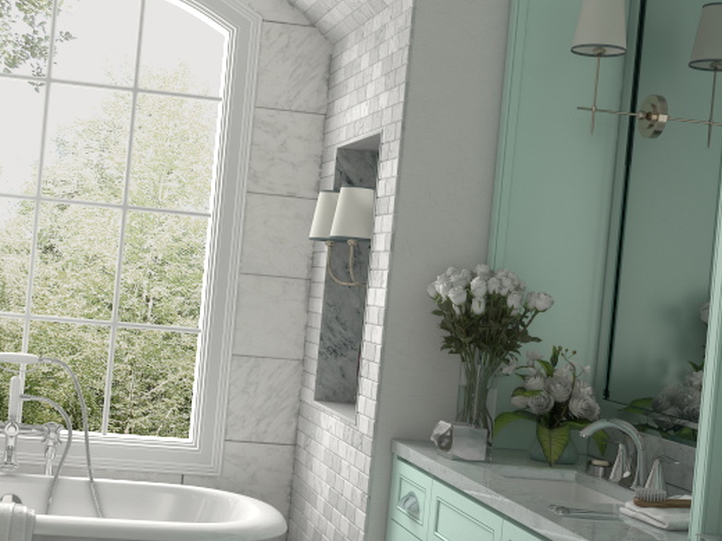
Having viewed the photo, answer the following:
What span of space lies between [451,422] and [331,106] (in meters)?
1.89

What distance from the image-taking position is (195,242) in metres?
10.5

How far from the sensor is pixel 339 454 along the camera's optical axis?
189 inches

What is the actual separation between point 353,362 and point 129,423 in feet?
18.0

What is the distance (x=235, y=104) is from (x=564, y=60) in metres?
1.60

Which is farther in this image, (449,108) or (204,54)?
(204,54)

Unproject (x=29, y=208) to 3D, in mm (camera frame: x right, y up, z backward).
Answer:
(-2784, 523, -10143)

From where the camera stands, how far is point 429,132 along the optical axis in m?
4.43

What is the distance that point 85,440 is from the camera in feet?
16.7

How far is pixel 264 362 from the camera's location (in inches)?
217

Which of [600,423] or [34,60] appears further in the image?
[34,60]

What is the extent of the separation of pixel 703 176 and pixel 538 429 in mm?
949

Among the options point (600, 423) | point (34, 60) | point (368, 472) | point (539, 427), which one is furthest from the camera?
point (34, 60)

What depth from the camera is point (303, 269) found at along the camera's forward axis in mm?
5553

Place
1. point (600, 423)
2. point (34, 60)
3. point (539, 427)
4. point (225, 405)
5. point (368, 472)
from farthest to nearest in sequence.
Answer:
point (34, 60)
point (225, 405)
point (368, 472)
point (539, 427)
point (600, 423)

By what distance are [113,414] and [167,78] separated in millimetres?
2915

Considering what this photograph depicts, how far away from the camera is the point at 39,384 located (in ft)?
33.4

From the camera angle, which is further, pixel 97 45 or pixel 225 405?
pixel 97 45

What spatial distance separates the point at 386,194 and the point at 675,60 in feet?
3.50

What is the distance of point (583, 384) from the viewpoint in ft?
13.8

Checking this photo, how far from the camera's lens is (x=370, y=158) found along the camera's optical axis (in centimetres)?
533

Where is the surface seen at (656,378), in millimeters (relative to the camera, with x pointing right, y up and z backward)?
(954, -352, -4143)

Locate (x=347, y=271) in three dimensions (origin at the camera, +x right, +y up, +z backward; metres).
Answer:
(-0.06, 0.00, -5.31)
